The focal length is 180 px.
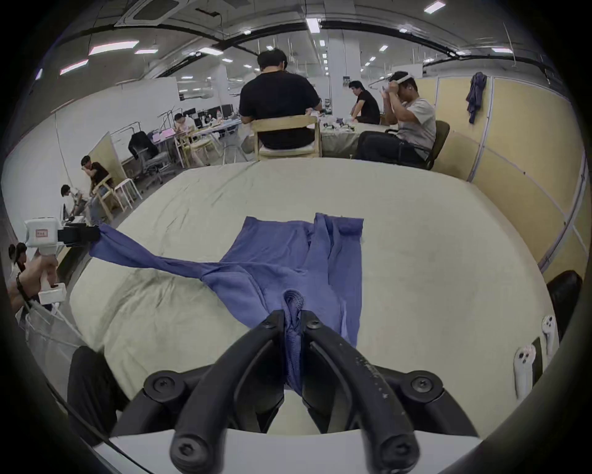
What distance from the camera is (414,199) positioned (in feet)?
1.762

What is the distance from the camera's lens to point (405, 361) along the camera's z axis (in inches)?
7.93

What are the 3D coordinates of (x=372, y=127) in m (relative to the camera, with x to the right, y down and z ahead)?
(1.030, -1.478, 1.917)

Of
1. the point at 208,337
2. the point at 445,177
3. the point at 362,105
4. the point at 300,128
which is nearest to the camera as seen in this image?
the point at 208,337

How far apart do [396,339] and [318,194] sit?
1.593 feet

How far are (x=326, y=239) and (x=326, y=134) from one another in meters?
1.593

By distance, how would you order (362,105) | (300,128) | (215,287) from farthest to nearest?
(362,105), (300,128), (215,287)

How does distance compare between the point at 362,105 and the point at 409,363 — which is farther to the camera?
the point at 362,105

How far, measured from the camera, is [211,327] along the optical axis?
0.279m

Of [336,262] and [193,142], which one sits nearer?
[336,262]

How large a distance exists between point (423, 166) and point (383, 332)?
149.3 cm

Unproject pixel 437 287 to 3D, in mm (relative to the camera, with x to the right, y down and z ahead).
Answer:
(305, 108, 285)

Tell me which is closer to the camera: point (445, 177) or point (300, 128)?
point (445, 177)

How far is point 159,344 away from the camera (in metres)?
0.241

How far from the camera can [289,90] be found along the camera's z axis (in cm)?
86.2

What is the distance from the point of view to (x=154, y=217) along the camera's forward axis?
23.78 inches

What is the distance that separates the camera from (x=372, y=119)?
2269 mm

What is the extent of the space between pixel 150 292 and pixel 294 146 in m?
1.312

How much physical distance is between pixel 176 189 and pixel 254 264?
2.587 feet

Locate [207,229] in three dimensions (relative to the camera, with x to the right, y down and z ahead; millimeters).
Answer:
(-277, -25, 499)

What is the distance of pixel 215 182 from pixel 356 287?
0.774m

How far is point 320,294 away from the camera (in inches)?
11.58

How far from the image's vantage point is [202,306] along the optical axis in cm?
31.2
